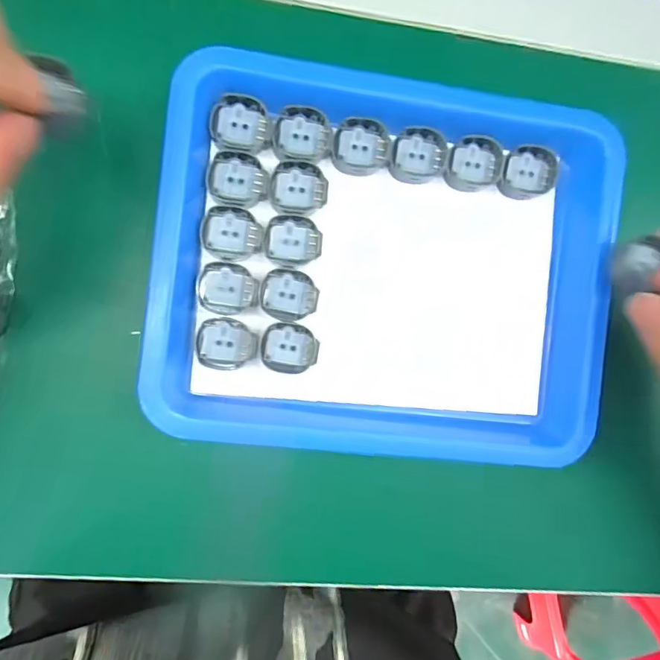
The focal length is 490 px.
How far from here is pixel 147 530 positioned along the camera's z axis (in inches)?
13.96

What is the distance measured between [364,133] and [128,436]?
271mm

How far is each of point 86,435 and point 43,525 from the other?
0.200 ft

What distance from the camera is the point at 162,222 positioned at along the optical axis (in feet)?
0.706

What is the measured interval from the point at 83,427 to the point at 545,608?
35.65 inches

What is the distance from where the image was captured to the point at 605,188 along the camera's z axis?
0.241 metres

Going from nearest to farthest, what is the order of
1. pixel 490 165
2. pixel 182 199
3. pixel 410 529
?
pixel 182 199
pixel 490 165
pixel 410 529

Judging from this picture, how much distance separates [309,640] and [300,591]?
2.5 cm

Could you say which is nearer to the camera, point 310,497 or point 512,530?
point 512,530

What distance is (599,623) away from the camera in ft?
3.497

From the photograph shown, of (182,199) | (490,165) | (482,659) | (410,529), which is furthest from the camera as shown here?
(482,659)

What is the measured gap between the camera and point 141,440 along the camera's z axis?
1.206 feet

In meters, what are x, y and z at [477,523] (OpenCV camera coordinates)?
(0.107, 0.141, 0.354)

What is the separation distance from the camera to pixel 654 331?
8.51 inches

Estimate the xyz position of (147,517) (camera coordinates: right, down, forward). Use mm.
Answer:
(-134, 137, 357)

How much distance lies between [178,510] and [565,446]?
27.6 centimetres

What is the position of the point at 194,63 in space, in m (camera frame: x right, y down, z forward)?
(-0.060, -0.118, 0.215)

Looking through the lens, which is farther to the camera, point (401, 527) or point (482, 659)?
point (482, 659)

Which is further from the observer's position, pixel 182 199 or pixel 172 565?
pixel 172 565

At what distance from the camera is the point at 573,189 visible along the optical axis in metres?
0.253

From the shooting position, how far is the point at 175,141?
0.703 feet

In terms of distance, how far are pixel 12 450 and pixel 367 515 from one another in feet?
0.825

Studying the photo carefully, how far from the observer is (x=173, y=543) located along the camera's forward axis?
1.182 feet
